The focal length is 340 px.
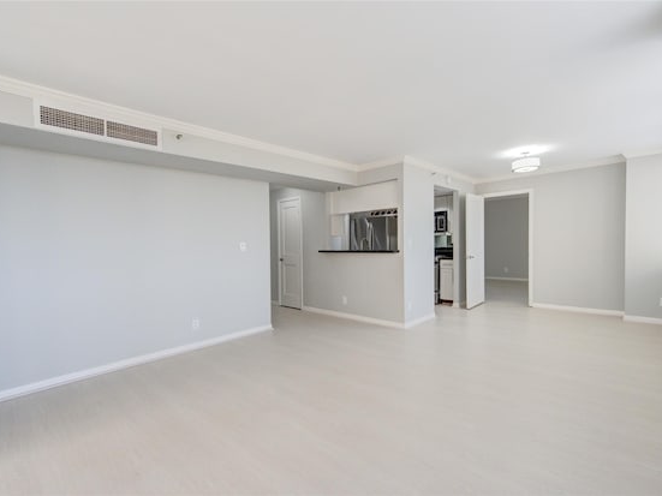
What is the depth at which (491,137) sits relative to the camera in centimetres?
372

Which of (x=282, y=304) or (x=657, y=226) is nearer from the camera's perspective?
(x=657, y=226)

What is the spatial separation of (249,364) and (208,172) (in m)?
2.17

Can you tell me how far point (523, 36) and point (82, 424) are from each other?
365 centimetres

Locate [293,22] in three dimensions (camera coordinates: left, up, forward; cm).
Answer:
(19, 117, 175)

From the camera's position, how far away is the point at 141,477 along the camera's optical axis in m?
1.75

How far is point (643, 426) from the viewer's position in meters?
2.09

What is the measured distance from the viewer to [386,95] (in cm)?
263

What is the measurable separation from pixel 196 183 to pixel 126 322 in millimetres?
1631

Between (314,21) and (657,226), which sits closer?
(314,21)

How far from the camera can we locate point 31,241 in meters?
2.87

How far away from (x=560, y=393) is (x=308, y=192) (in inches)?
176

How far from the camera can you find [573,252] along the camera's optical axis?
5355mm

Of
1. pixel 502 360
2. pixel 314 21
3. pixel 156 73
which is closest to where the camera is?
pixel 314 21

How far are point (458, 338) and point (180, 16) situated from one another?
401 cm

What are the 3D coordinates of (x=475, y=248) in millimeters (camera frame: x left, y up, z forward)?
(-2583, 1, 5992)

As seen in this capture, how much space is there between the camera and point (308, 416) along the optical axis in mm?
2324

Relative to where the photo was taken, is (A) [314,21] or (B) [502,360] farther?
(B) [502,360]

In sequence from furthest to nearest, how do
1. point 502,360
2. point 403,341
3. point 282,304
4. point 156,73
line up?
point 282,304 → point 403,341 → point 502,360 → point 156,73

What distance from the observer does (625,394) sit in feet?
8.25

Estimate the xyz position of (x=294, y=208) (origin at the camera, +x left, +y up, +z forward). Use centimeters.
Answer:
(65, 72, 616)

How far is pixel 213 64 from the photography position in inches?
84.6

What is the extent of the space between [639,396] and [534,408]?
0.89 metres
